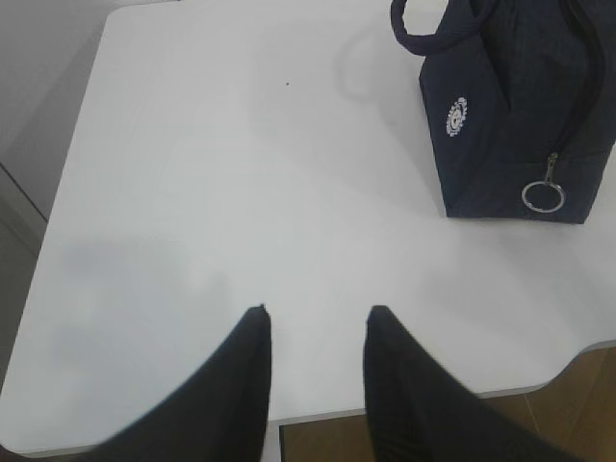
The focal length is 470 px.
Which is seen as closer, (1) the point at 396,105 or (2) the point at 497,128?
(2) the point at 497,128

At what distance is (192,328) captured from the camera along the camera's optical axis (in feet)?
1.309

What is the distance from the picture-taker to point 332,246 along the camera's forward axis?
1.436 feet

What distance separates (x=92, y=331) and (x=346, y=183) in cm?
26.9

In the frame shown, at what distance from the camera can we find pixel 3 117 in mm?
756

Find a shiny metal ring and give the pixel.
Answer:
[542,195]

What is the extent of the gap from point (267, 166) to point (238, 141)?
2.04 inches

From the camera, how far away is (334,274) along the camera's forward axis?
16.57 inches

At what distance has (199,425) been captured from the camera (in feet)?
0.228

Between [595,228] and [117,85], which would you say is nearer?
[595,228]

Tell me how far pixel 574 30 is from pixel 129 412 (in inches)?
16.45

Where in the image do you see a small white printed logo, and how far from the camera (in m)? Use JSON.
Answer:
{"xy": [455, 116], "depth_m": 0.438}

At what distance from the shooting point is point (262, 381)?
0.104 m

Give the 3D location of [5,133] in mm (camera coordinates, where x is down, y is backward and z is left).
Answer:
(-134, -777, 492)

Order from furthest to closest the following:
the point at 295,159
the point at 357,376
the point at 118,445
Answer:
the point at 295,159
the point at 357,376
the point at 118,445

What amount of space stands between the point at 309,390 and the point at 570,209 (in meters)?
0.275

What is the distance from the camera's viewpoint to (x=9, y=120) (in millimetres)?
762

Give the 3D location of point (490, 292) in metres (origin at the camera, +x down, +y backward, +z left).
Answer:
(0.065, -0.402, -0.154)

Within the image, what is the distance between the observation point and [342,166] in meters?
0.495
